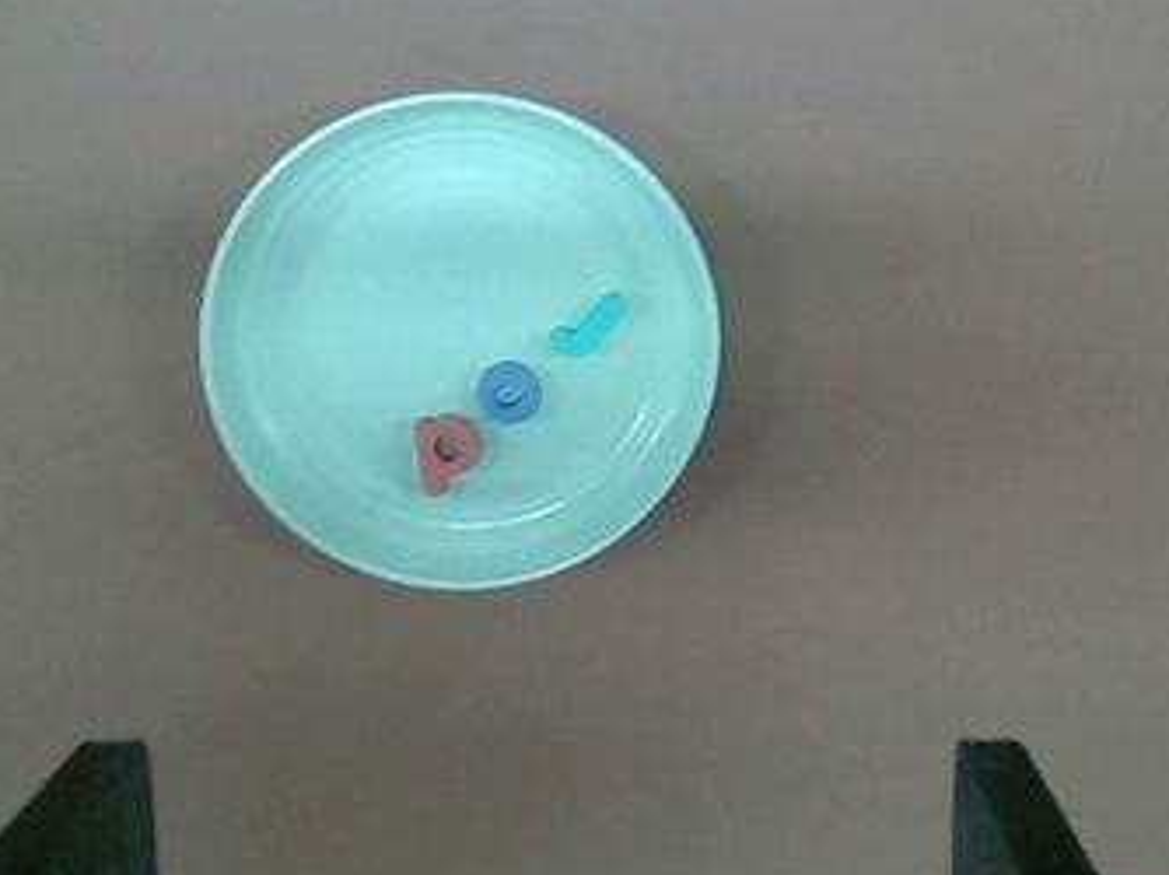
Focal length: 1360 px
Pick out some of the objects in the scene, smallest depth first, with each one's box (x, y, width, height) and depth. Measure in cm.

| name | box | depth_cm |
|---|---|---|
| mint green plate | [200, 94, 521, 494] | 53.6 |
| red letter | [416, 413, 67, 84] | 54.5 |

